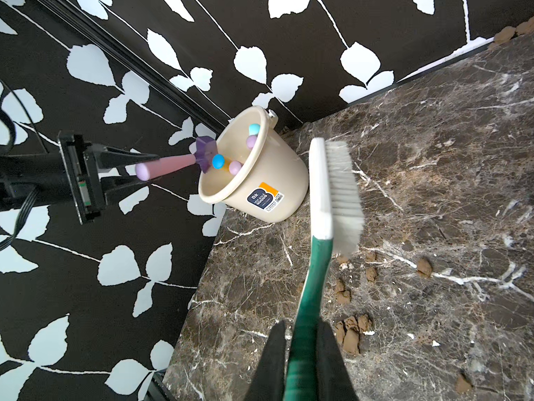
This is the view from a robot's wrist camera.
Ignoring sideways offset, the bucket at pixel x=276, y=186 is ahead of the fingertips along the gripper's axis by 367 millimeters.
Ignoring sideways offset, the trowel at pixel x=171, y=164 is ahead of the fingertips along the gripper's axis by 276 millimeters.
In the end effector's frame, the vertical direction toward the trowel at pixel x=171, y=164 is down.
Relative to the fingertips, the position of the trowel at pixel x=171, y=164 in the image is higher.
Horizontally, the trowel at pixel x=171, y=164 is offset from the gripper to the left.
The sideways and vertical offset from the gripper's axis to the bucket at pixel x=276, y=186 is 49 millimeters left and 102 millimeters down.
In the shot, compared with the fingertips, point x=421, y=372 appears lower.
